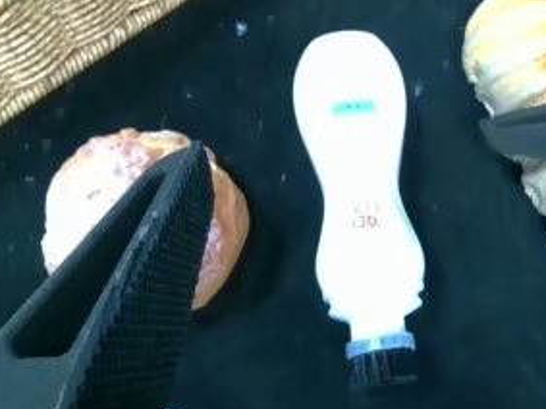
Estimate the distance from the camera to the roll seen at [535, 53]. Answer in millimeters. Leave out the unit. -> 260
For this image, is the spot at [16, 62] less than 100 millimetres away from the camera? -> no
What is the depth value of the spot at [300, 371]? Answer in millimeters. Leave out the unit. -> 256
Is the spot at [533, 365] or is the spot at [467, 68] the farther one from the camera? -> spot at [467, 68]
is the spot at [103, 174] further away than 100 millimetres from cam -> yes
